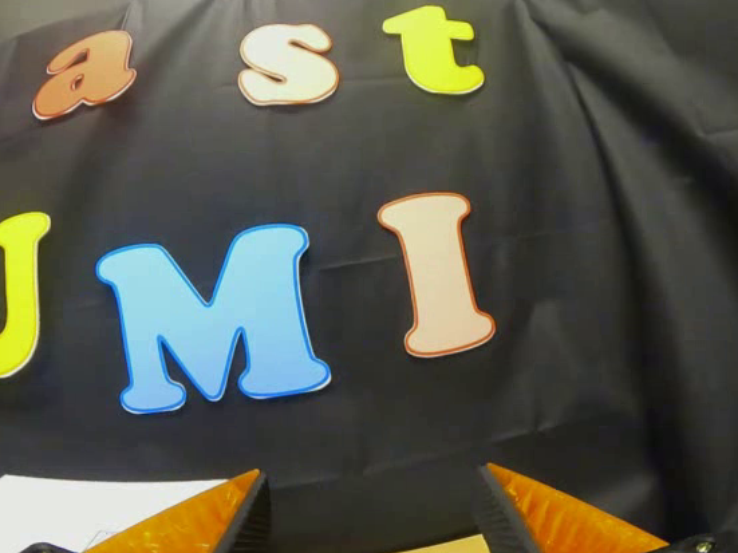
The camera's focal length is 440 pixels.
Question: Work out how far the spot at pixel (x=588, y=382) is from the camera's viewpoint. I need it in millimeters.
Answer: 686 millimeters.

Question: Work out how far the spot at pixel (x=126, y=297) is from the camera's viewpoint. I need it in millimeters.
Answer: 616 millimeters.

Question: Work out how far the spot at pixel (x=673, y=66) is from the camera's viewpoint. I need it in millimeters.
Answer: 505 millimeters.

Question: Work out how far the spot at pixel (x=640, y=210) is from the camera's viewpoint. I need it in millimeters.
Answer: 620 millimeters.

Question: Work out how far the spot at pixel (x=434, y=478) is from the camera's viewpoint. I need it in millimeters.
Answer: 642 millimeters.

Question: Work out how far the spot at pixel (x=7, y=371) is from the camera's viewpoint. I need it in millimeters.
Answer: 513 millimeters.

